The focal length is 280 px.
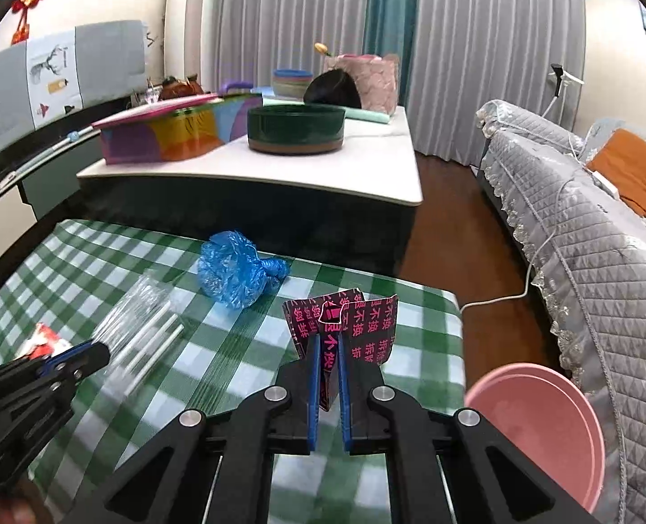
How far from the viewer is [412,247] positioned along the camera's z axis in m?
0.942

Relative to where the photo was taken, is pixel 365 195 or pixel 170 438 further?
pixel 365 195

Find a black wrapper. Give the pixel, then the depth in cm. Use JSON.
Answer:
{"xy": [351, 325], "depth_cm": 12.0}

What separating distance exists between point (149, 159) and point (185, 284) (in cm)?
21.7

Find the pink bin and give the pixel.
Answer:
(548, 424)

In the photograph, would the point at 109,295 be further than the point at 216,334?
Yes

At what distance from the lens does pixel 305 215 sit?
0.296 m

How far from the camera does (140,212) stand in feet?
1.172

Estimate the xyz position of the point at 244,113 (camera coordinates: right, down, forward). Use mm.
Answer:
(-137, -260, 420)

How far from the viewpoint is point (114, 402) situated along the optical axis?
16.9cm

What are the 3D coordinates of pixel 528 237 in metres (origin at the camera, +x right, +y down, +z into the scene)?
(0.715, -0.096, 0.768)

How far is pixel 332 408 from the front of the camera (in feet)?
0.630

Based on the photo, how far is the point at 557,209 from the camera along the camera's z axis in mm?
601

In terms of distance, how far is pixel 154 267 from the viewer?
30.7 cm

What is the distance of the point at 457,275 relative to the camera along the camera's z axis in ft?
2.750

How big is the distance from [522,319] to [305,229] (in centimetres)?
76.5

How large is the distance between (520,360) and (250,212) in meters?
0.732

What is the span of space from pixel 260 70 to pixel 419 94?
1.219 metres

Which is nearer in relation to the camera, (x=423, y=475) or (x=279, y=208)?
(x=423, y=475)
